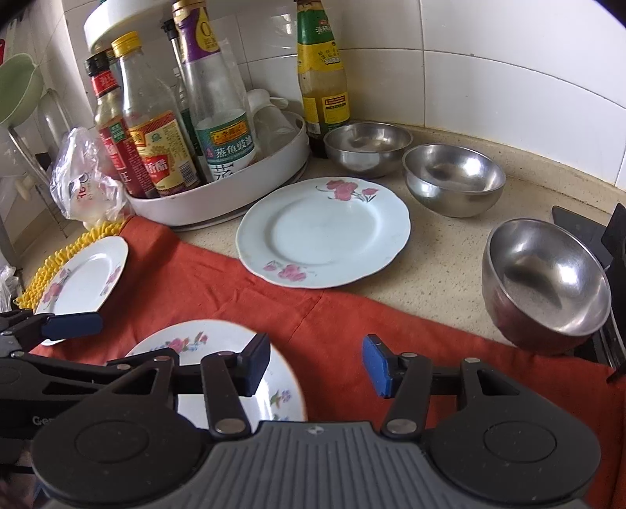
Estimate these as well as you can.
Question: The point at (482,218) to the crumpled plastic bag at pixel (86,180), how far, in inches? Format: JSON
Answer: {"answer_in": 20.1}

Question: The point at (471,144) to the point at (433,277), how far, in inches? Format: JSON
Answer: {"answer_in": 9.9}

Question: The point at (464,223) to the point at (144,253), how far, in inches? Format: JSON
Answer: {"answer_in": 14.5}

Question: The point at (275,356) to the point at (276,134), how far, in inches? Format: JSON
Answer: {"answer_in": 11.8}

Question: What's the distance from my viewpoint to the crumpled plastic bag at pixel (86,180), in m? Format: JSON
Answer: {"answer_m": 0.297}

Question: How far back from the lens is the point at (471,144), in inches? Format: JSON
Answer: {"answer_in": 14.0}

